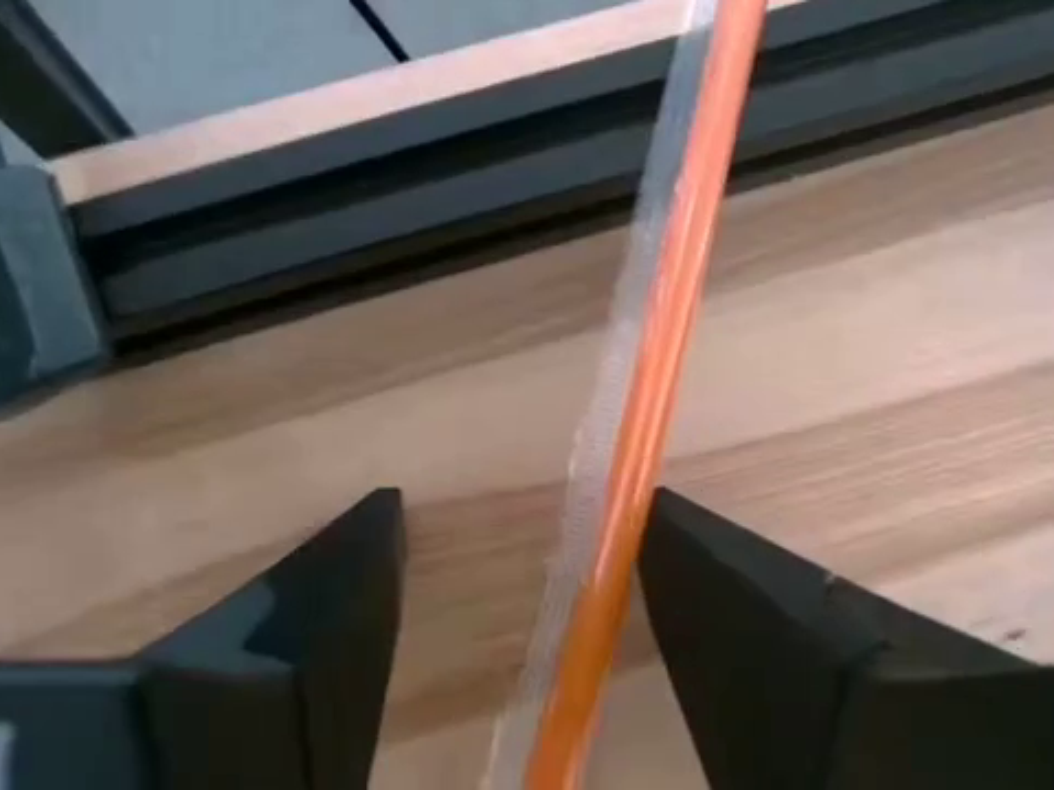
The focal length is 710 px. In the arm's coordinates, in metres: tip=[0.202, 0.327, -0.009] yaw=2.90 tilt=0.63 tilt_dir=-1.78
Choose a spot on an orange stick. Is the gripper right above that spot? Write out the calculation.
Orange stick: pixel (589, 646)
Going straight down, the gripper lands at: (526, 524)
Offset right in the picture: about 0.006 m
Offset up in the picture: about -0.017 m
Picture right, in the arm's axes = (cos(yaw), sin(yaw)) = (cos(2.90), sin(2.90)) = (-0.971, 0.239)
Picture up, in the arm's axes = (-sin(yaw), cos(yaw)) = (-0.239, -0.971)
Move = offset right * picture right + offset up * picture up = 0.006 * (-0.971, 0.239) + (-0.017) * (-0.239, -0.971) = (-0.002, 0.018) m
Target = tip + move = (0.202, 0.327) + (-0.002, 0.018) = (0.200, 0.345) m
Length of the move = sqrt((-0.002)^2 + 0.018^2) = 0.018 m
Lined up (within 0.02 m)? 0.018 < 0.02, so yes
